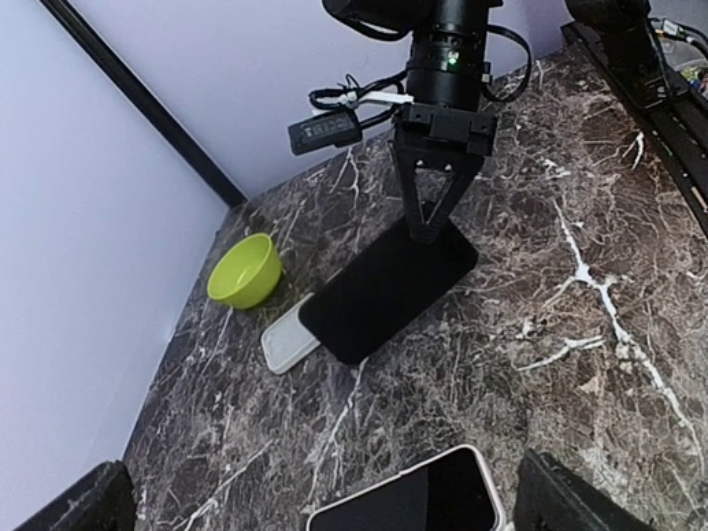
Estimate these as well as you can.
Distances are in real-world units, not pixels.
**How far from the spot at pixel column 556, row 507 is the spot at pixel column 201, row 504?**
448mm

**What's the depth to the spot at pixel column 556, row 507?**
77mm

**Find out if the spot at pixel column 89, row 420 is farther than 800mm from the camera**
Nope

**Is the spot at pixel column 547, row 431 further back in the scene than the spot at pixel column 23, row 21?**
Nope

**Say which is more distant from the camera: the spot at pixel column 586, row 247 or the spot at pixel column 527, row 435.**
The spot at pixel column 586, row 247

